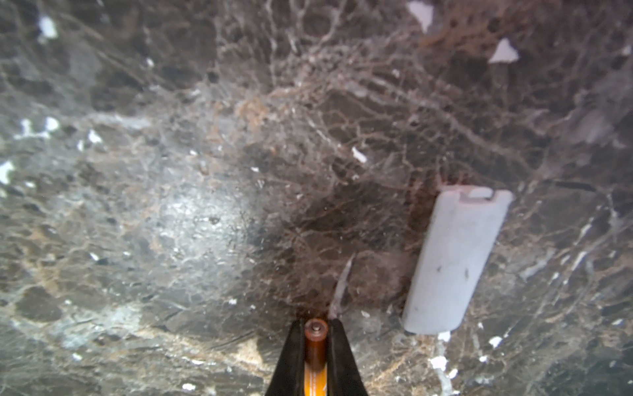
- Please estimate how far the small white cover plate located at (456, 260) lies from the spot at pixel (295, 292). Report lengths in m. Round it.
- 0.06 metres
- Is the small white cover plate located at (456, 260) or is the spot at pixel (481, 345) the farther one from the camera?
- the spot at pixel (481, 345)
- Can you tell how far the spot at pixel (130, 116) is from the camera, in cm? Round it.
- 7 centimetres
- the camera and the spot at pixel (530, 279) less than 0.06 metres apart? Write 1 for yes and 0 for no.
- 0
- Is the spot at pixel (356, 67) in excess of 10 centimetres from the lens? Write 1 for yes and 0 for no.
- 0
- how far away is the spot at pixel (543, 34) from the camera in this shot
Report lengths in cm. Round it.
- 7 centimetres
